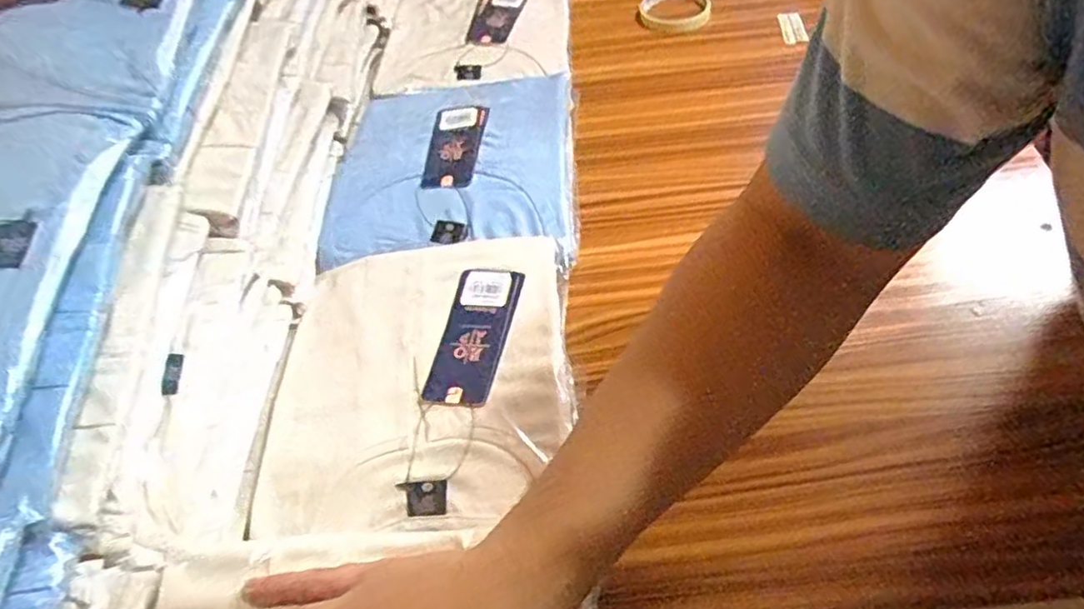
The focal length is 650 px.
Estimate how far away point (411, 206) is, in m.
0.603
